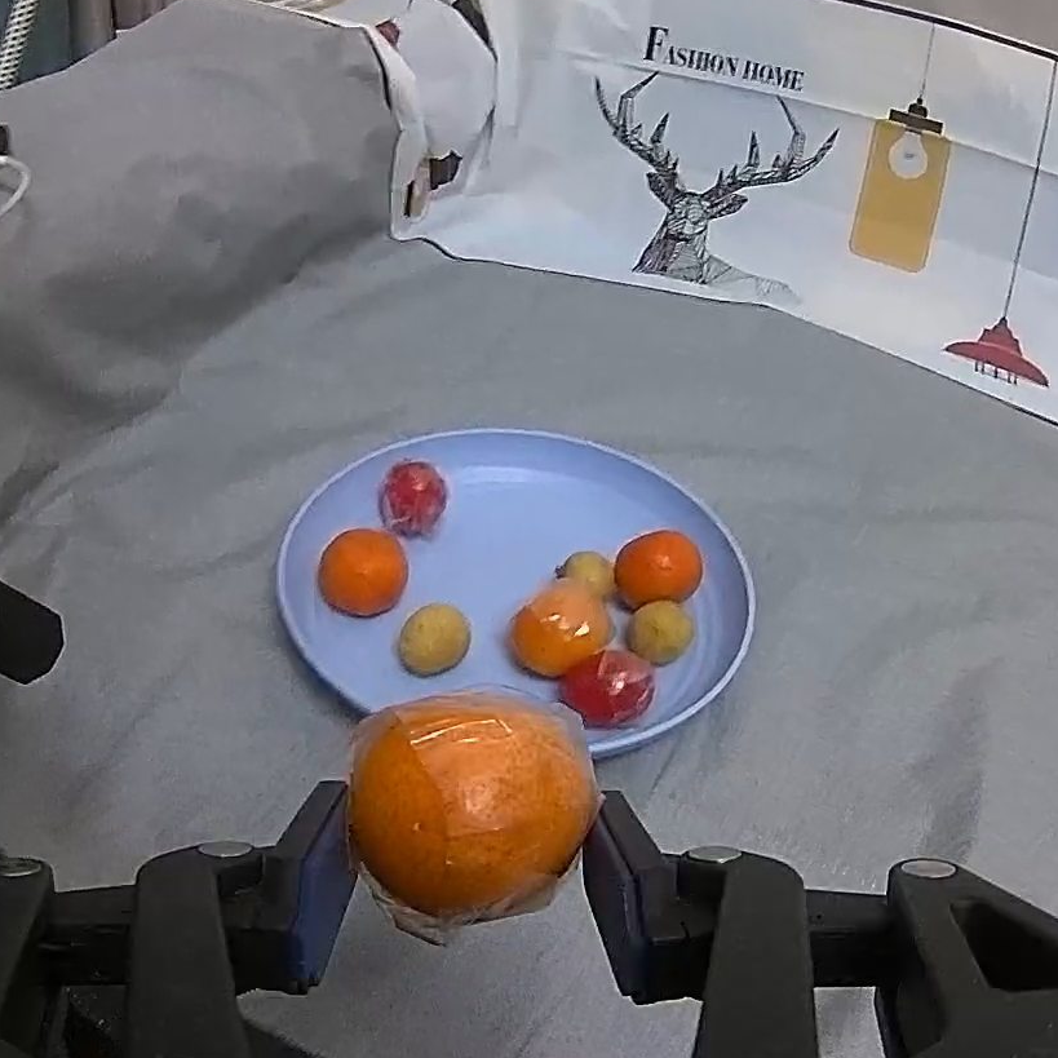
The real-world width of the orange at column 472, row 792 is close to 3 cm.
The distance from the camera to the light blue plate is 47 cm.
Going straight from the orange at column 472, row 792 to the yellow-green fruit at column 435, row 634 covers 26 cm.
Weighing the orange at column 472, row 792 against the yellow-green fruit at column 435, row 634 for camera distance, the nearer is the orange.
The depth of the red fruit at column 609, row 687 is 36 cm.
